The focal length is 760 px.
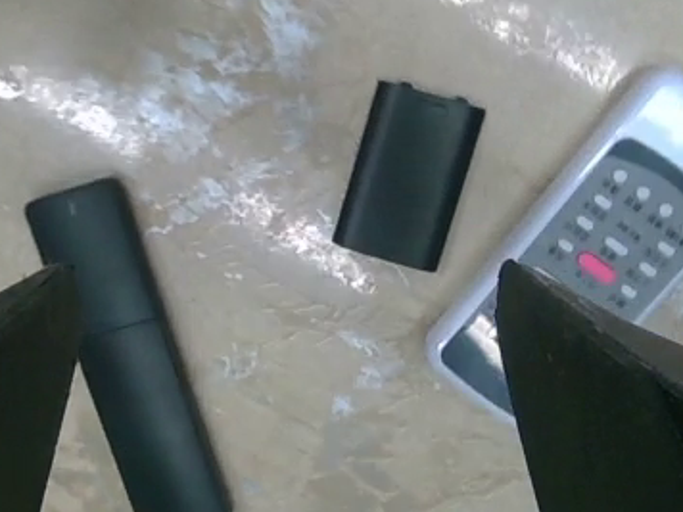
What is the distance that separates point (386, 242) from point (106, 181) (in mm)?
106

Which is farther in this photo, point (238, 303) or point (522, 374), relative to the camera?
point (238, 303)

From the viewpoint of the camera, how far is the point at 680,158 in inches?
9.94

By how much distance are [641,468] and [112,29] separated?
239 millimetres

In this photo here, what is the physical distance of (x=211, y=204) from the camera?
284mm

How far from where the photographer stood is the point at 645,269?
262mm

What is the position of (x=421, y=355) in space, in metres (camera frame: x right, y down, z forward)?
(0.030, 0.038, 0.296)

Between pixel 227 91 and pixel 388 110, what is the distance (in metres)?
0.06

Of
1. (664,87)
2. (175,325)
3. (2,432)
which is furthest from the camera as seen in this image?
(175,325)

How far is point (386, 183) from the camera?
27.0cm

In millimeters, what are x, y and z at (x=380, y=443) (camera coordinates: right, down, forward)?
(15, 74, 307)

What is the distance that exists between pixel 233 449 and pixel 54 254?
0.350ft

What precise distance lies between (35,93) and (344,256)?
13.3cm

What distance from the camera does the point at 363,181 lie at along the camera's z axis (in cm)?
27.1

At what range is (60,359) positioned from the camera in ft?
0.44

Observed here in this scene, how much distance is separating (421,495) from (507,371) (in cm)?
18.2

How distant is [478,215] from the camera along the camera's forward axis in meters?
0.28

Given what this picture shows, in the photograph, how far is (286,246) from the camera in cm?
28.7

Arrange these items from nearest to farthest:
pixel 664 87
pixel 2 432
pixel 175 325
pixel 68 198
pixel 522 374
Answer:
pixel 2 432 → pixel 522 374 → pixel 664 87 → pixel 68 198 → pixel 175 325

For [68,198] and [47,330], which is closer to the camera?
[47,330]

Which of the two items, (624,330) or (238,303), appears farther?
(238,303)

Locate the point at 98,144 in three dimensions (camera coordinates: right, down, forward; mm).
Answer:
(-93, -42, 281)

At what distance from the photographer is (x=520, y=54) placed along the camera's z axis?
0.26 metres
